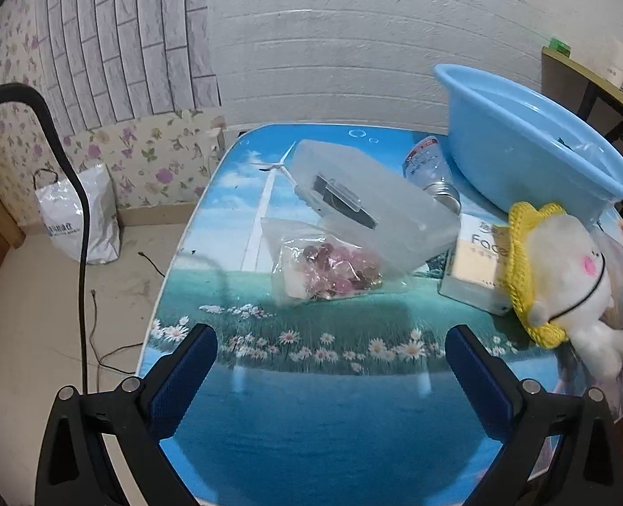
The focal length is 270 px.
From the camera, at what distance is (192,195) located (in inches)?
34.23

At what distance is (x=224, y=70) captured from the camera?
0.54 meters

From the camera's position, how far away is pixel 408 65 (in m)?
0.52

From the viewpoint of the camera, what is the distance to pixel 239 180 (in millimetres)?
233

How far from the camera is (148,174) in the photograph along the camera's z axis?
784 millimetres

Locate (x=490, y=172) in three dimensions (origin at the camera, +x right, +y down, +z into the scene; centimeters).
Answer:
(14.5, -6.6, 18.0)

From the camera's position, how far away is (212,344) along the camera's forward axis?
104mm

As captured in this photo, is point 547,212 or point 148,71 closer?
point 547,212

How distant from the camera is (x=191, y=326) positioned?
0.481 feet

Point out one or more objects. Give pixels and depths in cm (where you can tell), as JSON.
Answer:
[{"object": "bottle", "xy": [431, 172], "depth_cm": 18.7}, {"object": "flat box", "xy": [479, 266], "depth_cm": 13.9}, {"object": "plush toy", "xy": [568, 279]}, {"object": "tabletop", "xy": [328, 430], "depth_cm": 11.0}, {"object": "basin", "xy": [528, 146], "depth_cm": 12.8}, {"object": "frosted plastic case", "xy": [369, 204], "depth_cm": 14.6}]

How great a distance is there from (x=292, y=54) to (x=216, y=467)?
709 millimetres

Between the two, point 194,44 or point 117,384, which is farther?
point 117,384

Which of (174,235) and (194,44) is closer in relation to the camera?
(194,44)

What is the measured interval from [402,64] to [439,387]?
27.02 inches

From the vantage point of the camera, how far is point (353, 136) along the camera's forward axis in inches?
11.07

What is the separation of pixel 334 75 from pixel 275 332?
2.081ft

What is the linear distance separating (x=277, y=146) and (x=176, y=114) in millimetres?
567

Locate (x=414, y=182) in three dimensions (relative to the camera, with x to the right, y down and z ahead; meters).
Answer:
(0.079, -0.054, 0.195)
